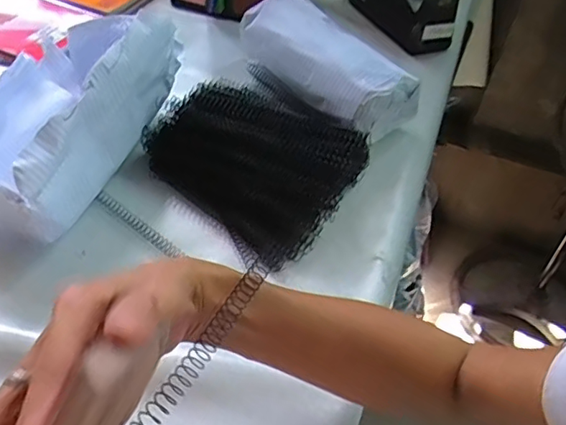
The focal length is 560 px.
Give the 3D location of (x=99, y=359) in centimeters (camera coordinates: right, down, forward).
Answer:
(-6.8, 5.4, 20.4)

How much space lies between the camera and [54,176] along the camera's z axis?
0.477 meters

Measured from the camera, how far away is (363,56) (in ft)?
2.285

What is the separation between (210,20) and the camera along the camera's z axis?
905mm

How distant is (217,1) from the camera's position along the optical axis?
892 millimetres

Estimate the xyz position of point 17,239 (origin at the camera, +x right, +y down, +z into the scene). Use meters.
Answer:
(-0.261, 0.026, 0.539)

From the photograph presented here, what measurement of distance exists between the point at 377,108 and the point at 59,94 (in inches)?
15.35

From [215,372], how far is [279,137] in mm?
262

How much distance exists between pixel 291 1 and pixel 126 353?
2.224ft

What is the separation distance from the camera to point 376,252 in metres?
0.580

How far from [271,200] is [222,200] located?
0.056 m

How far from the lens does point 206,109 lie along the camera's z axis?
24.73 inches

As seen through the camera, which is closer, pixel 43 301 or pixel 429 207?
pixel 43 301

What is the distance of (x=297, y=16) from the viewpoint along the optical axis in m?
0.741

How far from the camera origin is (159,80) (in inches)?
24.48

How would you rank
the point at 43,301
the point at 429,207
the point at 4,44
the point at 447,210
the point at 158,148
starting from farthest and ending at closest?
the point at 447,210, the point at 429,207, the point at 4,44, the point at 158,148, the point at 43,301

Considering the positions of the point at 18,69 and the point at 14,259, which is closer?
the point at 14,259

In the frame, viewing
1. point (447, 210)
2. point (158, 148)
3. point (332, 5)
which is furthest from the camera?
point (447, 210)

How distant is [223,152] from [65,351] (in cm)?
37.7

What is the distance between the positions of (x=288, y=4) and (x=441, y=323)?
1.124m

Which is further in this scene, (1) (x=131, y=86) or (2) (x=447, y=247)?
(2) (x=447, y=247)

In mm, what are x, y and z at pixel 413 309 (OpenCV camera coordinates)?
(323, 241, 1393)

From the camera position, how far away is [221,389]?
44.7 cm
